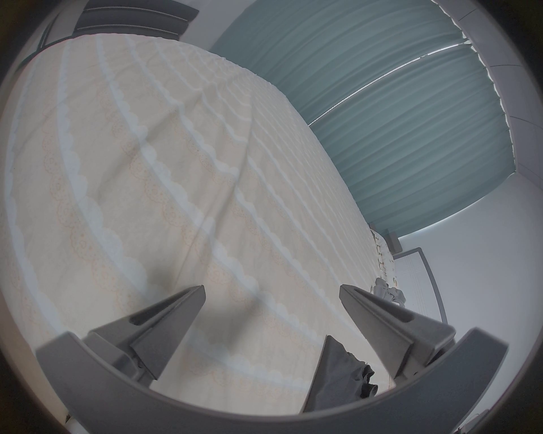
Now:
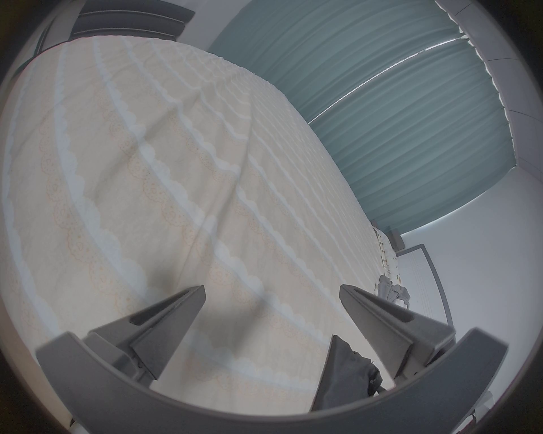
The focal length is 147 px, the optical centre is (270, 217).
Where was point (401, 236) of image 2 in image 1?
[399, 239]
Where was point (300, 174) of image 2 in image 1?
[298, 176]
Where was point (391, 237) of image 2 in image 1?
[389, 240]
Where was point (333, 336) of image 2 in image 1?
[327, 337]
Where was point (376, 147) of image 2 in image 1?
[376, 150]
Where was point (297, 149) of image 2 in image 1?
[296, 151]
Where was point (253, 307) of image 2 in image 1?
[249, 306]
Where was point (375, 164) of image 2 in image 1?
[374, 167]
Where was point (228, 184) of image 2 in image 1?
[227, 186]
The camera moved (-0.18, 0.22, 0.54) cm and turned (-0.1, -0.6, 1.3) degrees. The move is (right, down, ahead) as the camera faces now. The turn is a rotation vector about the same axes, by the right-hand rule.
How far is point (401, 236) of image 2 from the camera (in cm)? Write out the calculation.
In image 1: (399, 239)
Lens distortion: too large to triangulate
Estimated depth ≈ 144.6 cm
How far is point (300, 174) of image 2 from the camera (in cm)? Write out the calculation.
In image 1: (298, 176)
Lens distortion: small
With the camera's turn undone = (298, 176) rotated by (0.1, 0.6, -1.3) degrees = (299, 175)
Disparity in x = 299 - 300 = -1 px, too small to triangulate
Estimated depth ≈ 37.0 cm
